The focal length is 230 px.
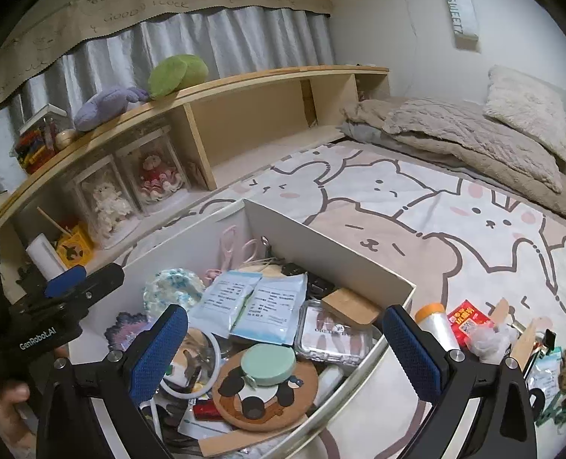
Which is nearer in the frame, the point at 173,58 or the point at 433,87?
the point at 173,58

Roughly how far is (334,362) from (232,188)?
49.8cm

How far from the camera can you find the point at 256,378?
159mm

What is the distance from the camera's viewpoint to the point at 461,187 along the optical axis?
46.3 cm

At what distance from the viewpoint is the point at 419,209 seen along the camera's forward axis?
0.440 meters

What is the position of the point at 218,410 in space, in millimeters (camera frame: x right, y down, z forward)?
(-54, 149, 143)

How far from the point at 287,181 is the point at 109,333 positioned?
53.2 cm

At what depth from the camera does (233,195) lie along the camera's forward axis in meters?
0.568

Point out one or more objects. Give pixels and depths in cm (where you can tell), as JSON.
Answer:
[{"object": "round bear-pattern coaster", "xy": [266, 397], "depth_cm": 15.2}, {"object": "clear plastic case", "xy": [335, 332]}, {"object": "bed sheet", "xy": [415, 215], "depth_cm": 42.9}, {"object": "crumpled clear bag", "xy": [486, 338]}, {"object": "red packet", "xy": [468, 319], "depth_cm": 21.7}, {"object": "mint green disc", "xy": [268, 364], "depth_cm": 17.3}]

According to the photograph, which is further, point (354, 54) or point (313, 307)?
point (354, 54)

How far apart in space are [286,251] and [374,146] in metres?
0.625

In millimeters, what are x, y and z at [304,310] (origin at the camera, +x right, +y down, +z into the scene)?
(22, 83, 227)

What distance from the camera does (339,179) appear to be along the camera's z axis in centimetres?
58.7

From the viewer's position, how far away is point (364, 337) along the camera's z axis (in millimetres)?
191

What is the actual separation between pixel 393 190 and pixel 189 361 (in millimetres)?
536

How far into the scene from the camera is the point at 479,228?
0.348 metres

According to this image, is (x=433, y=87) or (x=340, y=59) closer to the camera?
(x=433, y=87)

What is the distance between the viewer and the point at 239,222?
0.340 m
